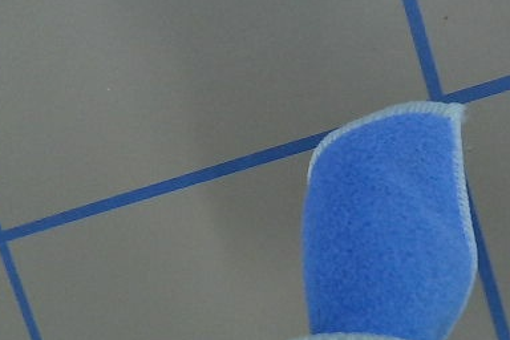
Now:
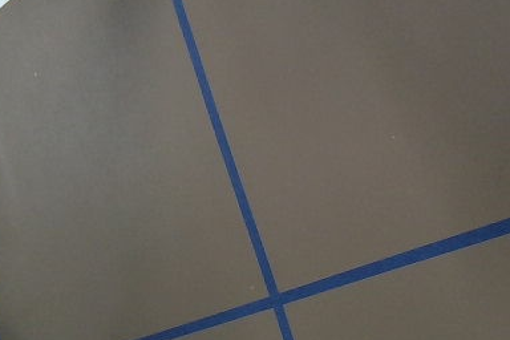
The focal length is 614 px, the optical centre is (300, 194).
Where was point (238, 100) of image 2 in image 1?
out of view
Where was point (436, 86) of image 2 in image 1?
[148, 46]
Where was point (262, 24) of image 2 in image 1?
out of view
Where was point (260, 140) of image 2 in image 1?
out of view
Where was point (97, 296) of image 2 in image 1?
out of view
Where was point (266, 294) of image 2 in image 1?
out of view
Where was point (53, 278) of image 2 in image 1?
out of view
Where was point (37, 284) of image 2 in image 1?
out of view
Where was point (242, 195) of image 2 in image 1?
out of view
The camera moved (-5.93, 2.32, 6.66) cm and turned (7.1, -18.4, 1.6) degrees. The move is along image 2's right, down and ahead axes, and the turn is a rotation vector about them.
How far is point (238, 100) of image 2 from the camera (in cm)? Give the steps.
Same point in image 1: out of view, so can't triangulate
Depth ~ 52.9 cm
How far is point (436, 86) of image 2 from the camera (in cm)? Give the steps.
Same point in image 1: (148, 46)
Lens distortion: small
Corrected for the turn = (148, 46) rotated by (-7.1, 18.4, -1.6) degrees = (347, 129)
Shift in x = 347 - 436 = -89 px
Pixels from centre = 347 - 300 = 47 px
Depth = (focal length * move right - pixels from centre * move ahead) / shift = (614 * (-5.93) - 47 * 6.66) / (-89) = (-3641.02 - 313.02) / (-89) = -3954.04 / (-89) = 44.4 cm
